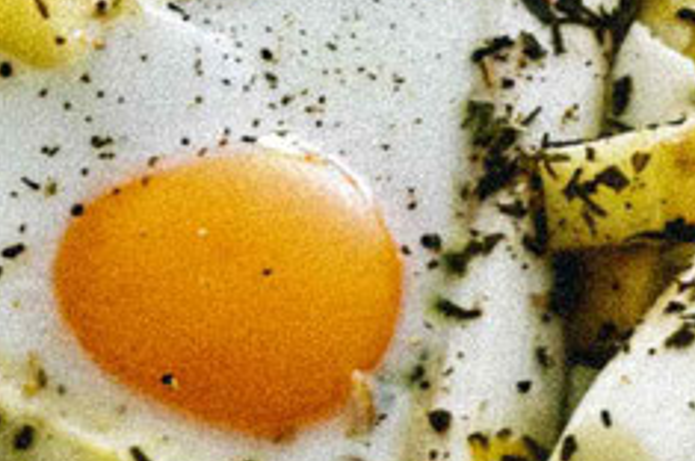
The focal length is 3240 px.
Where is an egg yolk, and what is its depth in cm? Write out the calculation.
Location: (235, 288)
Edges: (54, 276), (400, 296)
Size in pixels = sqrt((400 - 54)^2 + (296 - 276)^2) = 347 px
Real size: about 3.8 cm
Distance = focal length * real size / size in pixels = 3240 * 3.8 / 347 = 35.5 cm
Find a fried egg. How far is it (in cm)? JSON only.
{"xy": [181, 214], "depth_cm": 35.6}
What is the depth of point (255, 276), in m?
0.351
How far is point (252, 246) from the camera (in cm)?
35.3
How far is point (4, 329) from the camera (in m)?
0.355
